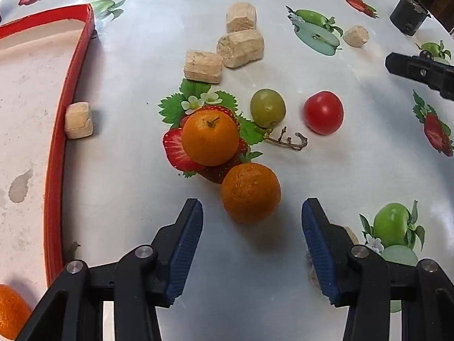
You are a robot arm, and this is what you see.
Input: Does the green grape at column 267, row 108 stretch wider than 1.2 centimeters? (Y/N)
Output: Y.
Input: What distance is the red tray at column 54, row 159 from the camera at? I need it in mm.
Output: 109 millimeters.
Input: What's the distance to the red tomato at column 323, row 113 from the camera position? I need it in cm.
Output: 17.5 centimeters.
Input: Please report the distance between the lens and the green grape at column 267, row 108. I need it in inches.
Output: 6.6 inches.
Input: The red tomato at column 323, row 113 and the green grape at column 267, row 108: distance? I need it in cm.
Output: 4.2 centimeters.
